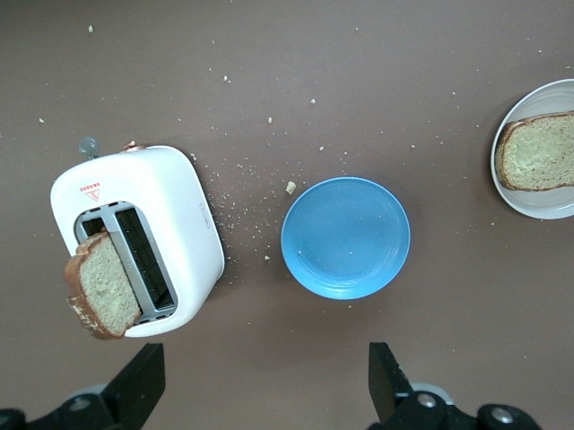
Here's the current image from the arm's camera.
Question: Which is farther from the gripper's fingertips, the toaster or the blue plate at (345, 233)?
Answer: blue plate

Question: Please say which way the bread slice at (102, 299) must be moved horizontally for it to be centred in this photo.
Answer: right

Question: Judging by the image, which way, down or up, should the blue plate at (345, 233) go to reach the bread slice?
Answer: down

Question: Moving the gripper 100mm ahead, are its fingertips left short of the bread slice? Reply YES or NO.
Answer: YES

